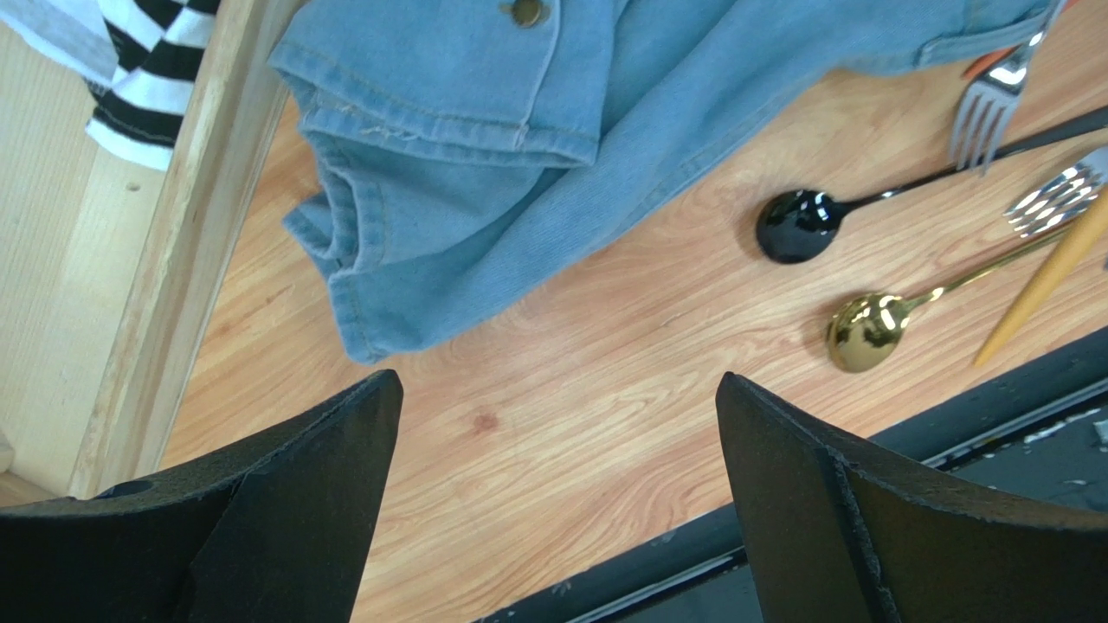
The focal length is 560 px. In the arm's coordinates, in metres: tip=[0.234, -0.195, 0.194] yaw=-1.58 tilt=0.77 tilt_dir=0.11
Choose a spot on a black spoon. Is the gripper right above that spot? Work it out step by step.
Black spoon: pixel (802, 215)
Spot straight below the gripper: (598, 312)
Offset right in the picture ≈ 0.106 m
Offset up in the picture ≈ 0.056 m
Picture right, in the arm's axes = (cos(yaw), sin(yaw)) = (cos(-1.58), sin(-1.58)) = (-0.009, -1.000)
Picture up, in the arm's axes = (-sin(yaw), cos(yaw)) = (1.000, -0.009)
Move = offset right × picture right + offset up × picture up = 0.106 × (-0.009, -1.000) + 0.056 × (1.000, -0.009) = (0.055, -0.107) m
Target = tip + move = (0.234, -0.195) + (0.055, -0.107) = (0.289, -0.302) m
Length of the move = √(0.055² + (-0.107)²) = 0.120 m
Lined up (within 0.02 m)? 0.120 ≥ 0.02, so no
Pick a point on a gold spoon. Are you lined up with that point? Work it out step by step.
Gold spoon: pixel (867, 325)
Spot straight below the gripper: (598, 312)
Offset right in the picture ≈ 0.144 m
Offset up in the picture ≈ -0.002 m
Picture right, in the arm's axes = (cos(yaw), sin(yaw)) = (cos(-1.58), sin(-1.58)) = (-0.009, -1.000)
Picture up, in the arm's axes = (-sin(yaw), cos(yaw)) = (1.000, -0.009)
Move = offset right × picture right + offset up × picture up = 0.144 × (-0.009, -1.000) + (-0.002) × (1.000, -0.009) = (-0.003, -0.144) m
Target = tip + move = (0.234, -0.195) + (-0.003, -0.144) = (0.231, -0.339) m
Length of the move = √((-0.003)² + (-0.144)²) = 0.144 m
Lined up (within 0.02 m)? 0.144 ≥ 0.02, so no
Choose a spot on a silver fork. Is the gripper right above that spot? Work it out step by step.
Silver fork: pixel (994, 92)
Spot straight below the gripper: (598, 312)
Offset right in the picture ≈ 0.206 m
Offset up in the picture ≈ 0.122 m
Picture right, in the arm's axes = (cos(yaw), sin(yaw)) = (cos(-1.58), sin(-1.58)) = (-0.009, -1.000)
Picture up, in the arm's axes = (-sin(yaw), cos(yaw)) = (1.000, -0.009)
Move = offset right × picture right + offset up × picture up = 0.206 × (-0.009, -1.000) + 0.122 × (1.000, -0.009) = (0.120, -0.207) m
Target = tip + move = (0.234, -0.195) + (0.120, -0.207) = (0.354, -0.402) m
Length of the move = √(0.120² + (-0.207)²) = 0.239 m
Lined up (within 0.02 m)? 0.239 ≥ 0.02, so no
